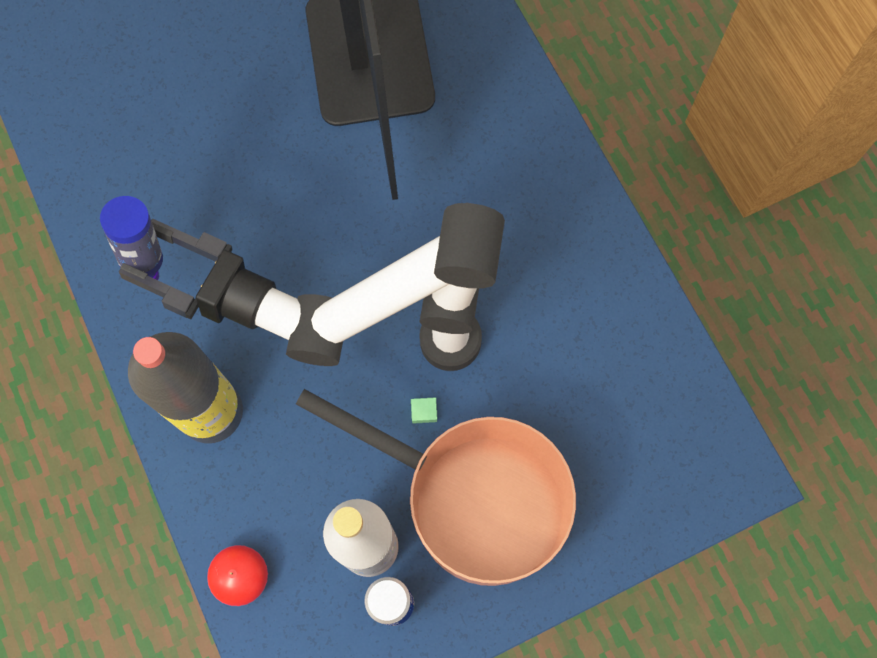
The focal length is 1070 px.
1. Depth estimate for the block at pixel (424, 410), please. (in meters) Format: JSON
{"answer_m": 1.42}
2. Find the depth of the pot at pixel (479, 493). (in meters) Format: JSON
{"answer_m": 1.40}
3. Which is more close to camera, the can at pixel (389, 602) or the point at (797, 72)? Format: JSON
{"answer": "can at pixel (389, 602)"}
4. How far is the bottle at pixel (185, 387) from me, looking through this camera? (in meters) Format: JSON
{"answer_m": 1.20}
